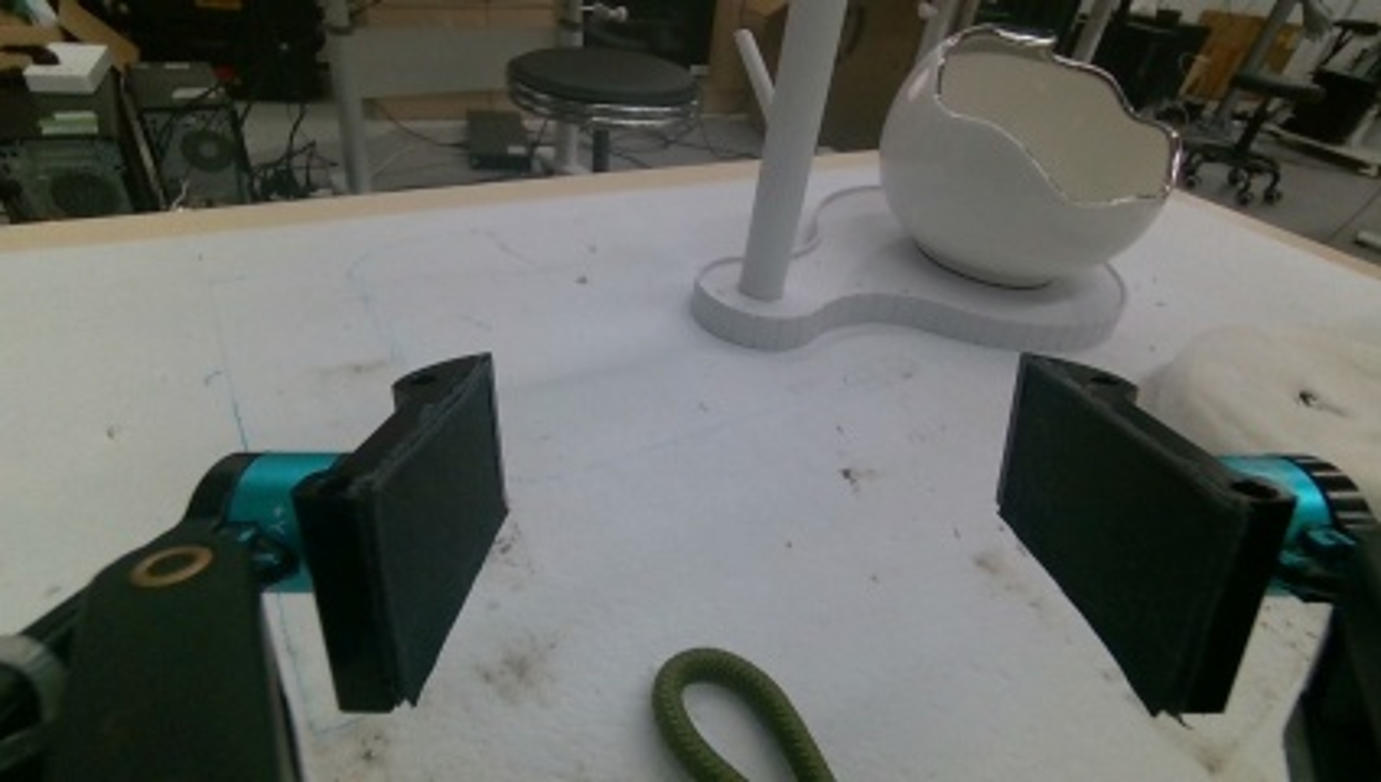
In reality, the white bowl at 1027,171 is 12.9 cm wide.
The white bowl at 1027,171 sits 29.3 cm from the camera.
